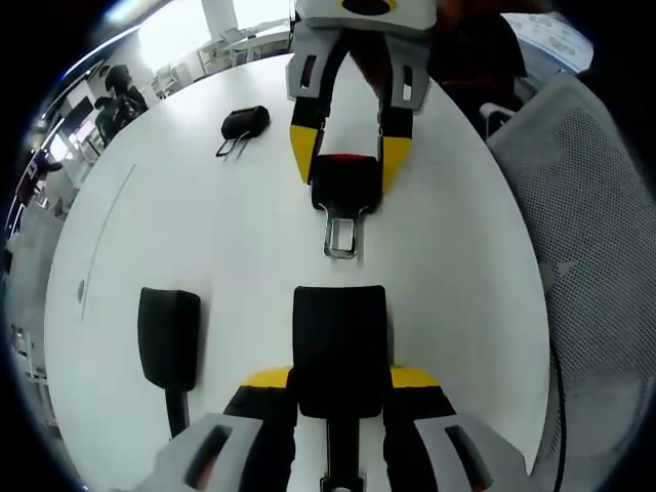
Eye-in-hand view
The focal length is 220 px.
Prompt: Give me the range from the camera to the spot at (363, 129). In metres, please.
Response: approx. 0.198 metres

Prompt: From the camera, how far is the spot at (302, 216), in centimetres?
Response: approx. 15.9 centimetres

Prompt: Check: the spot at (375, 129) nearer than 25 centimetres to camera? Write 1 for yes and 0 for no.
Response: 1

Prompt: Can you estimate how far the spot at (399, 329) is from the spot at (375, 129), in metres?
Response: approx. 0.198 metres

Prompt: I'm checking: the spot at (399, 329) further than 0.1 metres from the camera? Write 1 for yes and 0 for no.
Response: 1

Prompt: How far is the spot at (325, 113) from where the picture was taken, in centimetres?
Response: approx. 13.1 centimetres

